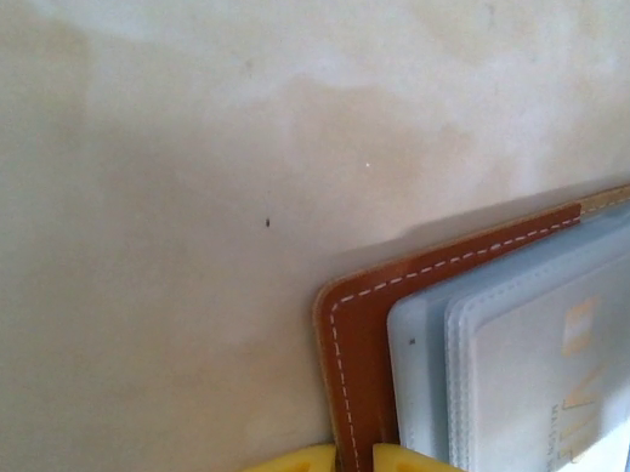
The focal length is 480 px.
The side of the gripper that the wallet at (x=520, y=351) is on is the right.
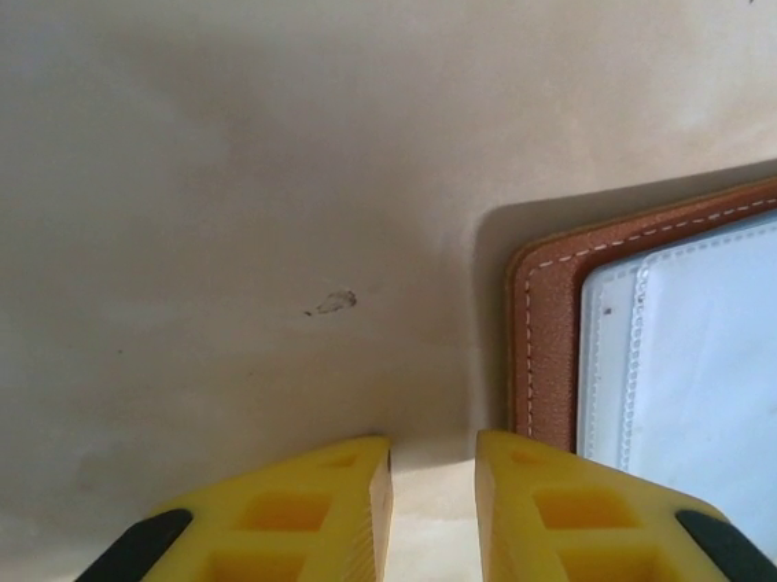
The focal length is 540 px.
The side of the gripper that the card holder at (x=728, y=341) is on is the right.
